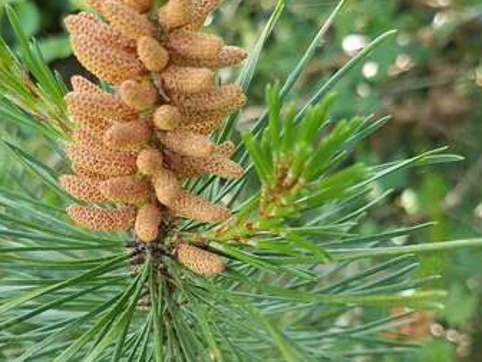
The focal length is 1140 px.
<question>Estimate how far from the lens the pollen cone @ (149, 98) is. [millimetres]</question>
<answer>176</answer>
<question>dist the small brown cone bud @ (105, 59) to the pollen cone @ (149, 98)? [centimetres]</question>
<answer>0.9</answer>
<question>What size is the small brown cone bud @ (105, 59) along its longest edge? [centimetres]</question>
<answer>1.2</answer>
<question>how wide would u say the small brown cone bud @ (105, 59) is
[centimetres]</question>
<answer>0.5</answer>
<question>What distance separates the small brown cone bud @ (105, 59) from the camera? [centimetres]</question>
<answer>17.4</answer>
